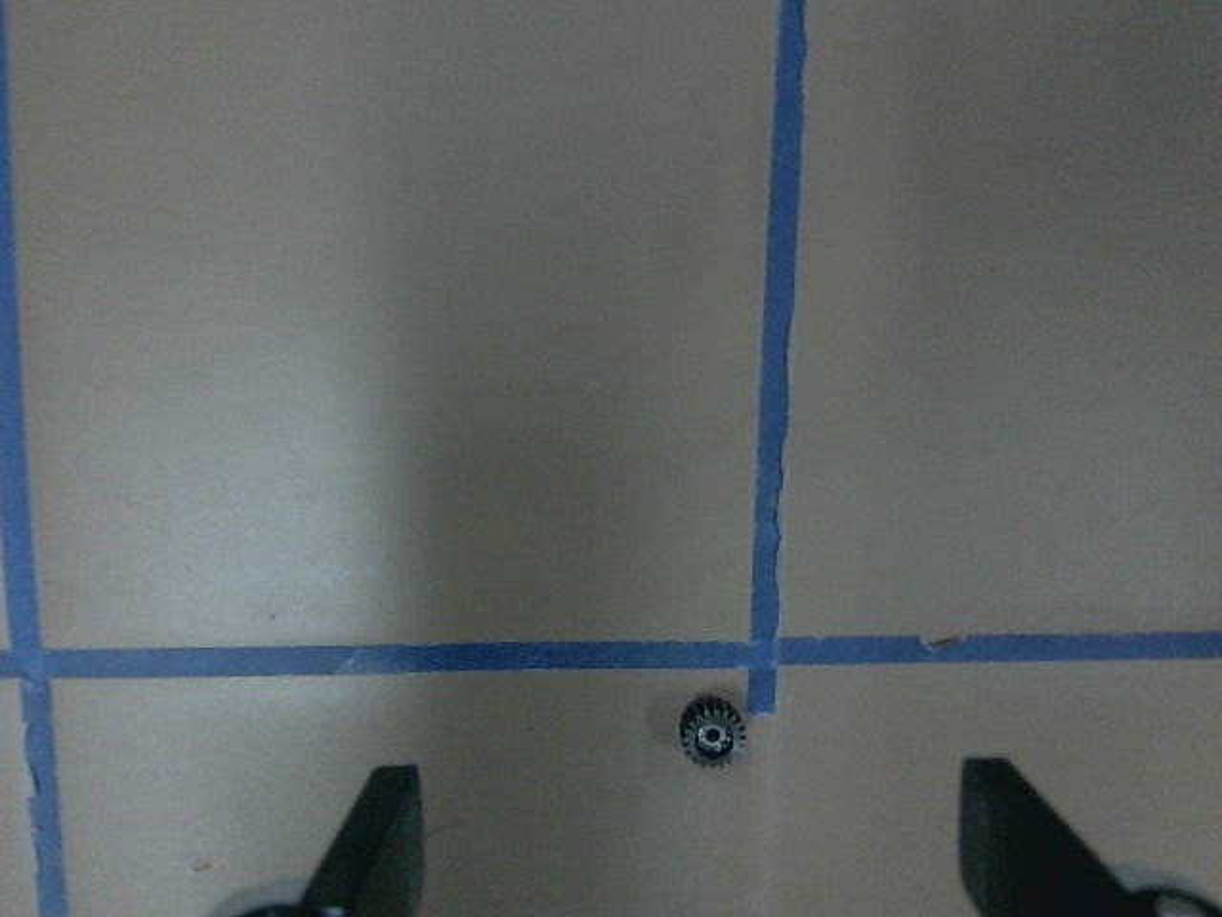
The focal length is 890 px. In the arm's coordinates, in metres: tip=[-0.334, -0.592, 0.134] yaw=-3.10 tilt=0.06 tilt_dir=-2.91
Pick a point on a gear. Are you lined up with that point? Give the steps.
Gear: at (711, 725)
Spot straight below the gripper: (630, 591)
Error right in the image ≈ 0.025 m
Error up in the image ≈ -0.045 m
Image right, in the arm's axes = (cos(yaw), sin(yaw)) = (cos(-3.10), sin(-3.10)) = (-0.999, -0.042)
Image up, in the arm's axes = (-sin(yaw), cos(yaw)) = (0.042, -0.999)
Move = error right × image right + error up × image up = 0.025 × (-0.999, -0.042) + (-0.045) × (0.042, -0.999) = (-0.027, 0.044) m
New position = tip + move = (-0.334, -0.592) + (-0.027, 0.044) = (-0.361, -0.548) m
Length of the move = √((-0.027)² + 0.044²) = 0.052 m
Lined up (within 0.02 m)? 0.052 ≥ 0.02, so no
